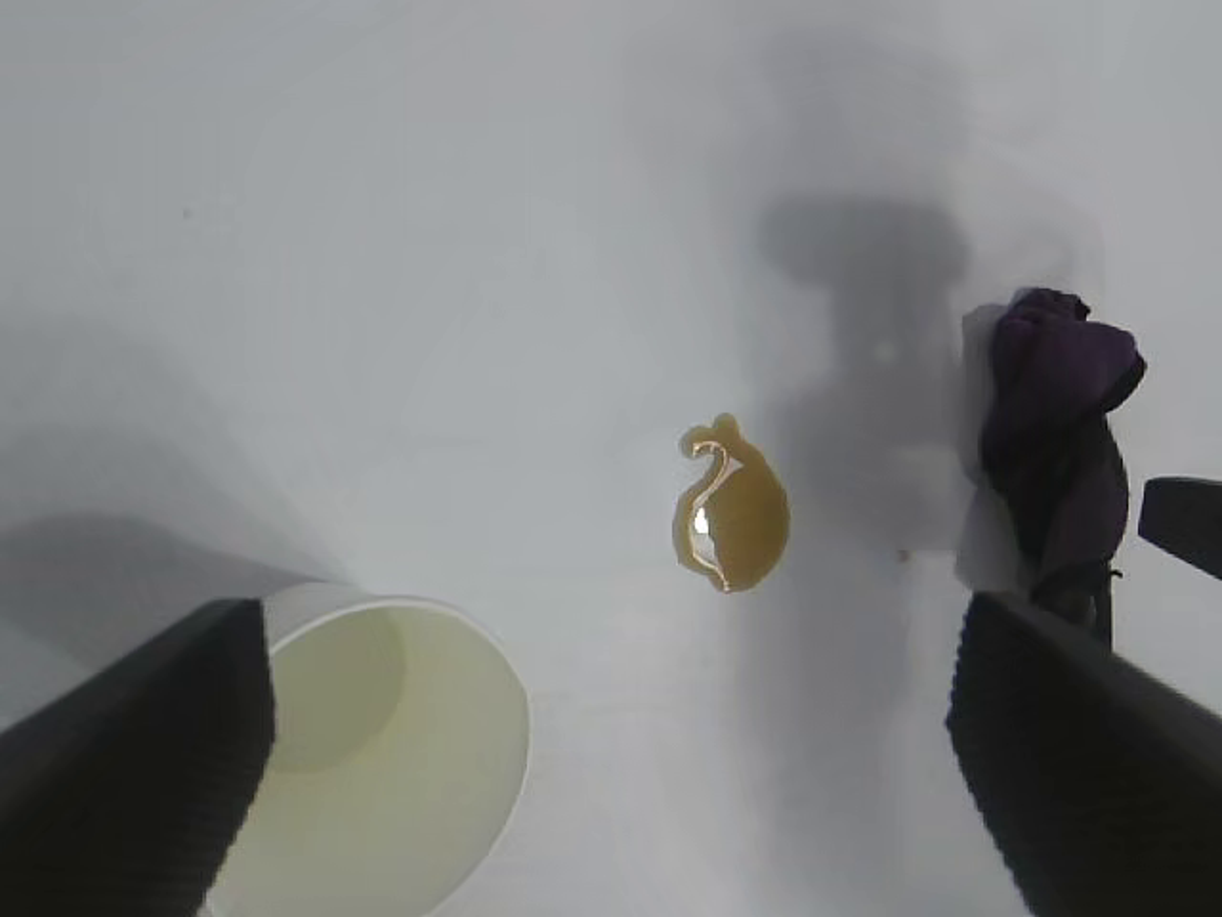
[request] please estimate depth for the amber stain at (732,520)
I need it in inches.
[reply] Its depth is about 13.0 inches.
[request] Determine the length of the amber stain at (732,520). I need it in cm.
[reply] My estimate is 5.9 centimetres.
